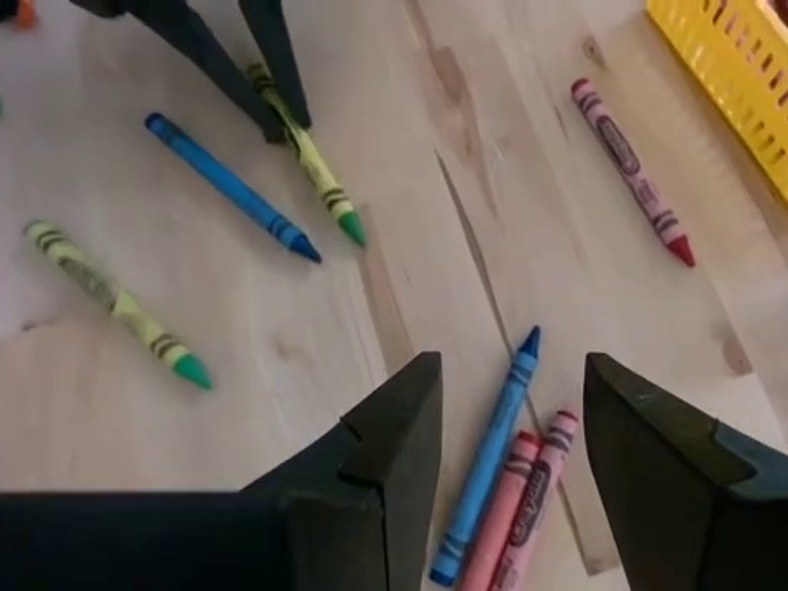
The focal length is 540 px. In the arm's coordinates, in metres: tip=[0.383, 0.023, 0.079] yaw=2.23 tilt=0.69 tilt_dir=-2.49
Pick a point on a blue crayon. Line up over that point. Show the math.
Blue crayon: pixel (493, 435)
Spot straight below the gripper: (501, 419)
Offset right in the picture ≈ -0.003 m
Offset up in the picture ≈ -0.005 m
Picture right, in the arm's axes = (cos(yaw), sin(yaw)) = (cos(2.23), sin(2.23)) = (-0.612, 0.790)
Picture up, in the arm's axes = (-sin(yaw), cos(yaw)) = (-0.790, -0.612)
Move = offset right · picture right + offset up · picture up = -0.003 · (-0.612, 0.790) + (-0.005) · (-0.790, -0.612) = (0.006, 0.001) m
Goal = tip + move = (0.383, 0.023) + (0.006, 0.001) = (0.389, 0.024) m
Distance to move = √(0.006² + 0.001²) = 0.006 m
Lined up already (within 0.02 m)? 0.006 < 0.02, so yes
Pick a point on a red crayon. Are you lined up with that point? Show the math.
Red crayon: pixel (632, 164)
Spot straight below the gripper: (501, 419)
Offset right in the picture ≈ 0.056 m
Offset up in the picture ≈ 0.101 m
Picture right, in the arm's axes = (cos(yaw), sin(yaw)) = (cos(2.23), sin(2.23)) = (-0.612, 0.790)
Picture up, in the arm's axes = (-sin(yaw), cos(yaw)) = (-0.790, -0.612)
Move = offset right · picture right + offset up · picture up = 0.056 · (-0.612, 0.790) + 0.101 · (-0.790, -0.612) = (-0.114, -0.018) m
Goal = tip + move = (0.383, 0.023) + (-0.114, -0.018) = (0.269, 0.005) m
Distance to move = √((-0.114)² + (-0.018)²) = 0.115 m
Lined up (within 0.02 m)? 0.115 ≥ 0.02, so no
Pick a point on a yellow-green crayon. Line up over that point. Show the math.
Yellow-green crayon: pixel (306, 156)
Spot straight below the gripper: (501, 419)
Offset right in the picture ≈ -0.076 m
Offset up in the picture ≈ 0.101 m
Picture right, in the arm's axes = (cos(yaw), sin(yaw)) = (cos(2.23), sin(2.23)) = (-0.612, 0.790)
Picture up, in the arm's axes = (-sin(yaw), cos(yaw)) = (-0.790, -0.612)
Move = offset right · picture right + offset up · picture up = -0.076 · (-0.612, 0.790) + 0.101 · (-0.790, -0.612) = (-0.033, -0.122) m
Goal = tip + move = (0.383, 0.023) + (-0.033, -0.122) = (0.350, -0.099) m
Distance to move = √((-0.033)² + (-0.122)²) = 0.126 m
Lined up already (within 0.02 m)? 0.126 ≥ 0.02, so no
